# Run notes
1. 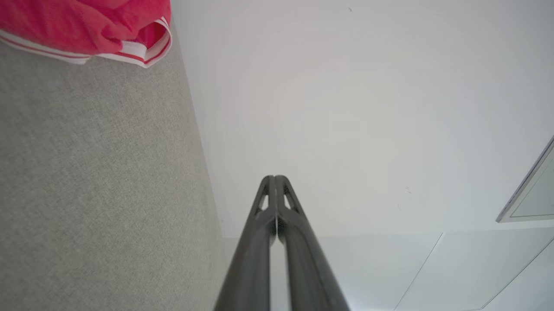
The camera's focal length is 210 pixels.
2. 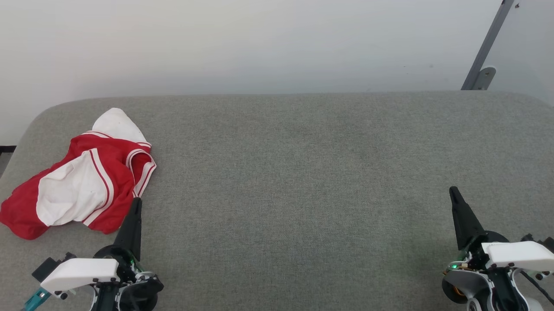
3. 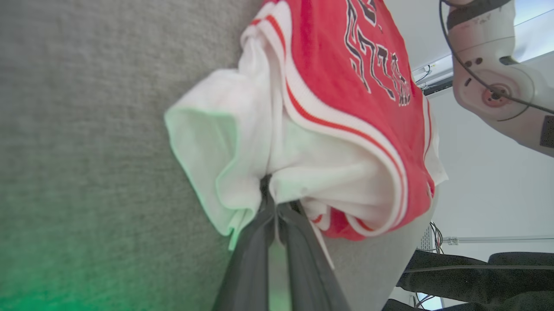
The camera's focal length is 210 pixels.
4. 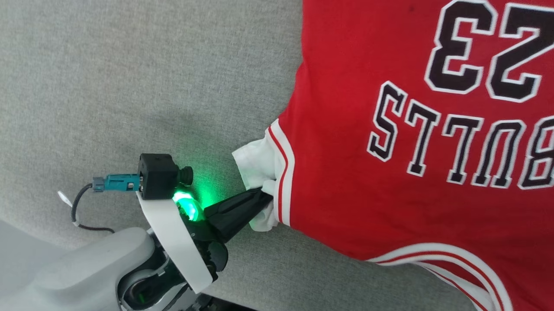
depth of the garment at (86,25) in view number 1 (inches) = 4.5
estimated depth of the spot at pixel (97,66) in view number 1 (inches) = 6.9
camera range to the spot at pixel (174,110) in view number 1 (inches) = 12.1
